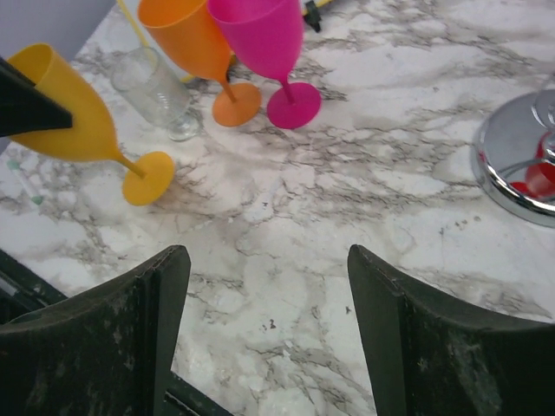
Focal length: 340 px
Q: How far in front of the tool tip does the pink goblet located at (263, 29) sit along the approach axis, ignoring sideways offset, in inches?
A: 9.3 inches.
